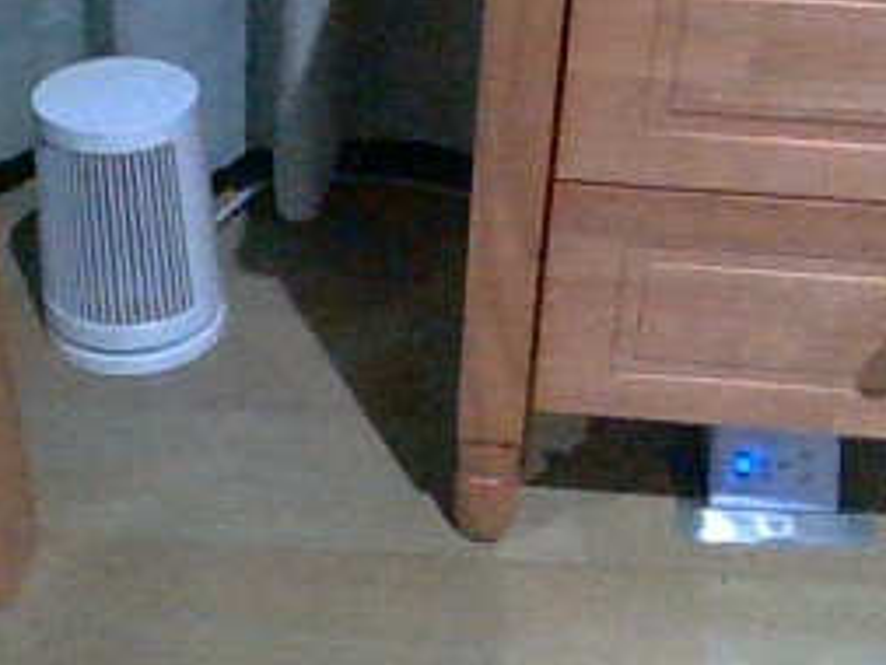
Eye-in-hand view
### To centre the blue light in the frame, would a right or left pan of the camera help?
Right

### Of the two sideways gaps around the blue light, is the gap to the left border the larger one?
Yes

